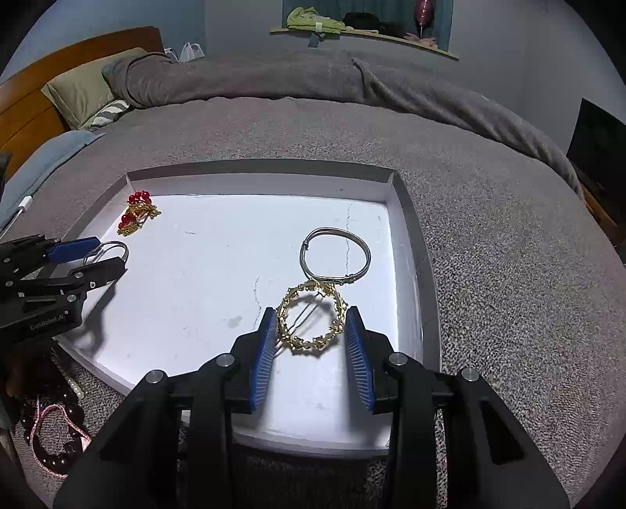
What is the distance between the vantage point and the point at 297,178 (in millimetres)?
200

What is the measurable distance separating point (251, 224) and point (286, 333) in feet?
0.326

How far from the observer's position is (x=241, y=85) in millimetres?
545

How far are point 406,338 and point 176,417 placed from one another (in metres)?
0.112

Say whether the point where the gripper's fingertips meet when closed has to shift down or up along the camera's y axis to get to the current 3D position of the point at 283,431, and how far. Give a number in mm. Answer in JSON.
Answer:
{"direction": "down", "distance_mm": 44}

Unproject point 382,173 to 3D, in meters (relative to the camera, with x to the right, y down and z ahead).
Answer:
(0.059, -0.069, 0.185)

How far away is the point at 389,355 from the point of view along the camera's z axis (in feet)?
0.252

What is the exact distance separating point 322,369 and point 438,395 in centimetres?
6.3

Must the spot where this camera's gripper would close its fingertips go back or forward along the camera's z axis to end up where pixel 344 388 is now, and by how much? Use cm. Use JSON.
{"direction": "back", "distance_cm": 2.5}

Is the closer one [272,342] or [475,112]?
[272,342]

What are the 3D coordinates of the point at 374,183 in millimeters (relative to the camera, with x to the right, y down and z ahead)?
(54, -62, 191)

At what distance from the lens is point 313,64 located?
516 millimetres

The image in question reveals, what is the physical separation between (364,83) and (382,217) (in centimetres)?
49.9

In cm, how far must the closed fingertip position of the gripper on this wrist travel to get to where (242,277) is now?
5.5

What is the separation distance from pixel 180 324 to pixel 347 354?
9.9 cm

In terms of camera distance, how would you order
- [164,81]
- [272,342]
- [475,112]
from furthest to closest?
[164,81] → [475,112] → [272,342]

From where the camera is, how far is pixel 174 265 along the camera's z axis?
6.28 inches

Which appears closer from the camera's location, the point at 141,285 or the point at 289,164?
the point at 141,285

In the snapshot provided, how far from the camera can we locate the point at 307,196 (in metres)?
0.209

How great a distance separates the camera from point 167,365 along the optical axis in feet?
0.356

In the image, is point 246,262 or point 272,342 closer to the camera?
point 272,342

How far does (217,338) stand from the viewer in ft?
0.401

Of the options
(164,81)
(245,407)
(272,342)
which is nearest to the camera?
(245,407)

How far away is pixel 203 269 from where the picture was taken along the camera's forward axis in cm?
15.7

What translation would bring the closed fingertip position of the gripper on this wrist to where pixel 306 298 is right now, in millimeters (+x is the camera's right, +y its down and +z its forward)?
(-3, -12, 9)

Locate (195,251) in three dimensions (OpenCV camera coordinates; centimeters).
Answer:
(-8.7, -0.4, 16.9)
